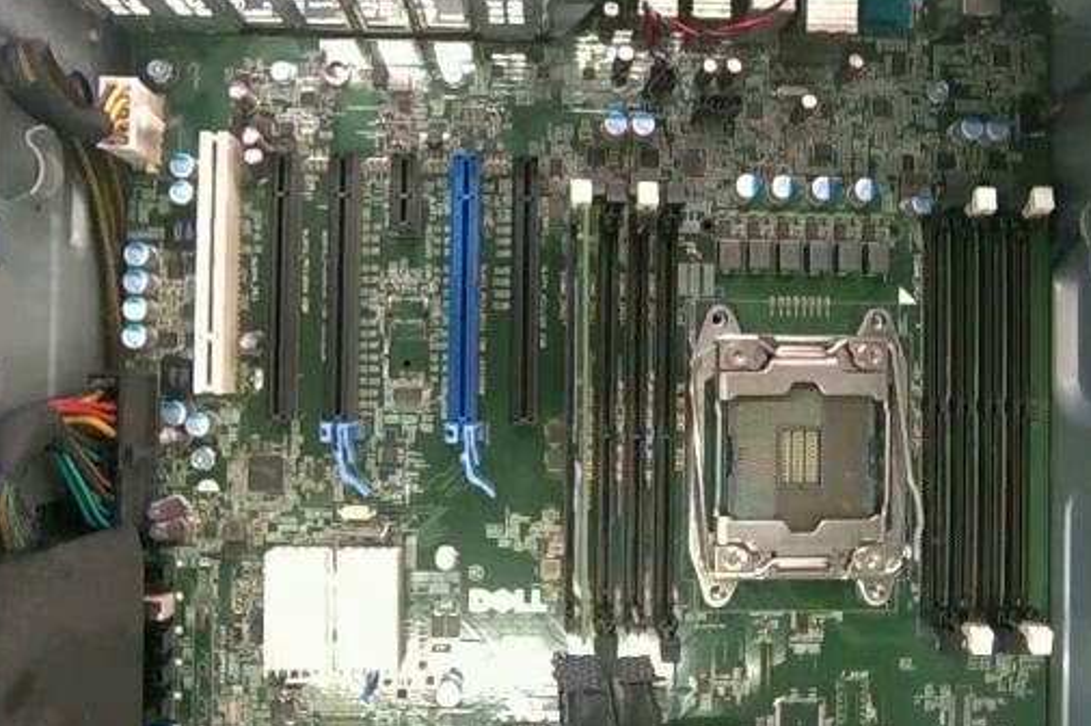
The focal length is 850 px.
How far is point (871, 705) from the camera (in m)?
0.297
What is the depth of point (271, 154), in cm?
28.6
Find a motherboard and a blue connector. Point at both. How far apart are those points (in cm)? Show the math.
Motherboard: at (588, 344), depth ≈ 29.4 cm
Blue connector: at (463, 355), depth ≈ 28.9 cm
Gap across the image ≈ 4.3 cm
Depth gap = 29.4 - 28.9 = 0.5 cm
Total distance = sqrt(gap across the image^2 + depth gap^2) = sqrt(4.3^2 + 0.5^2) = 4.3 cm
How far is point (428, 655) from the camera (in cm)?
29.1
